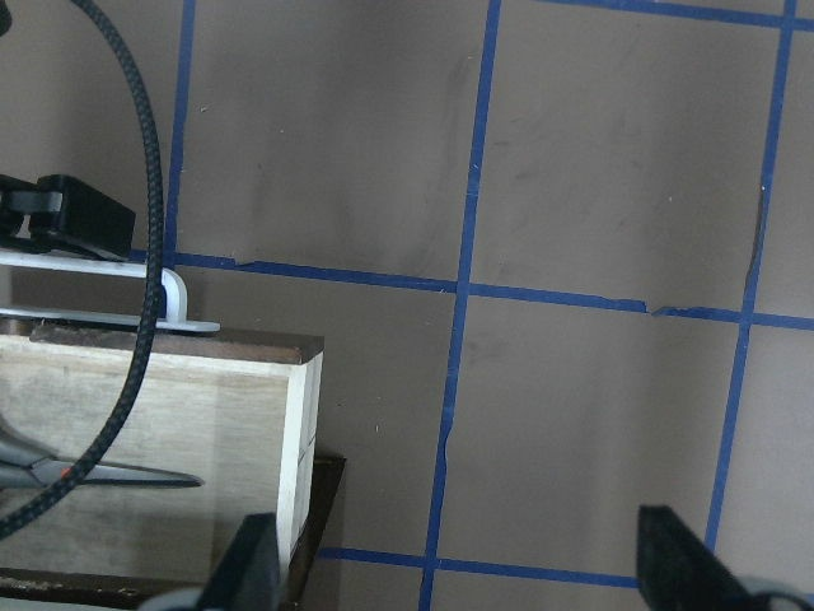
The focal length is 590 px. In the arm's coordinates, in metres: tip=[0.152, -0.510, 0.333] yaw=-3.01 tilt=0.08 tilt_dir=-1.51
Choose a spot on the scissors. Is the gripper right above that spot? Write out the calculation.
Scissors: pixel (29, 465)
Where the gripper would land: (425, 367)
Offset right in the picture ≈ -0.256 m
Offset up in the picture ≈ -0.042 m
Picture right, in the arm's axes = (cos(yaw), sin(yaw)) = (cos(-3.01), sin(-3.01)) = (-0.991, -0.131)
Picture up, in the arm's axes = (-sin(yaw), cos(yaw)) = (0.131, -0.991)
Move = offset right * picture right + offset up * picture up = -0.256 * (-0.991, -0.131) + (-0.042) * (0.131, -0.991) = (0.248, 0.075) m
Target = tip + move = (0.152, -0.510) + (0.248, 0.075) = (0.400, -0.435) m
Distance to move = sqrt(0.248^2 + 0.075^2) = 0.259 m
Lined up (within 0.02 m)? 0.259 >= 0.02, so no
